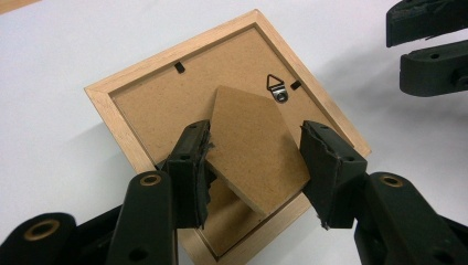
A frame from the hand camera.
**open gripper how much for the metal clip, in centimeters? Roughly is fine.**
1cm

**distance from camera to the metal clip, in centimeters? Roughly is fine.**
15cm

